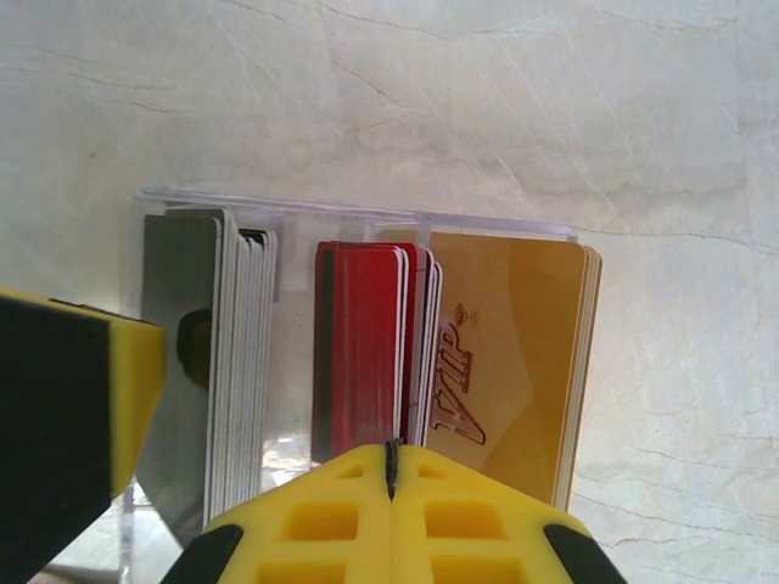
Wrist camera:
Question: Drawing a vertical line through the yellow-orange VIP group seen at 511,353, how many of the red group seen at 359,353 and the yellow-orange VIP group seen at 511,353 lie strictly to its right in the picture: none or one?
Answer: none

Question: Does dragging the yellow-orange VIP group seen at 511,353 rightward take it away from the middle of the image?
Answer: yes

